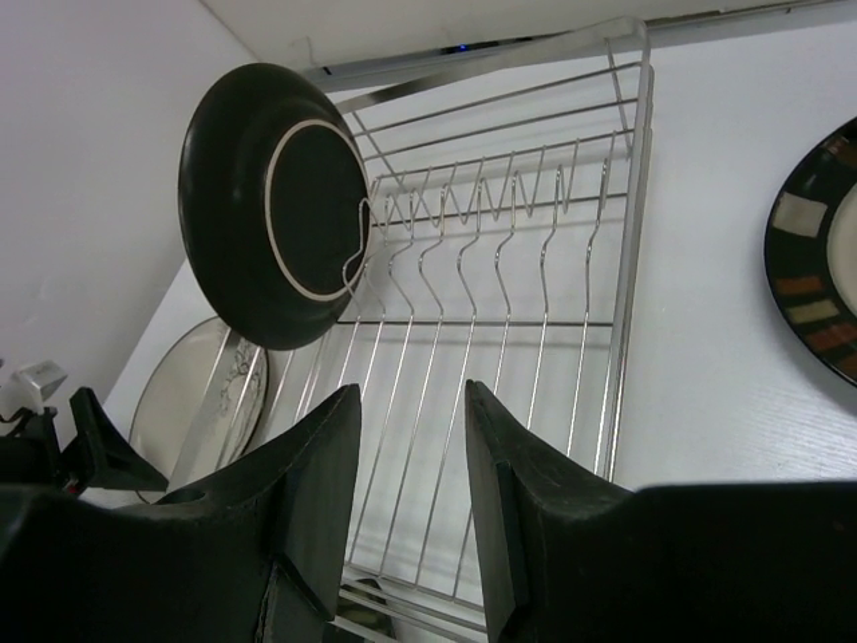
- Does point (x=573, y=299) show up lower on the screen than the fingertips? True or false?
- False.
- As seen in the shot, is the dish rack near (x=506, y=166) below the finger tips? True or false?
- False.
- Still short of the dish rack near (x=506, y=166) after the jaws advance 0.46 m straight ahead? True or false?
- false
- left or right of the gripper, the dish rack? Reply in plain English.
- Easy: right.
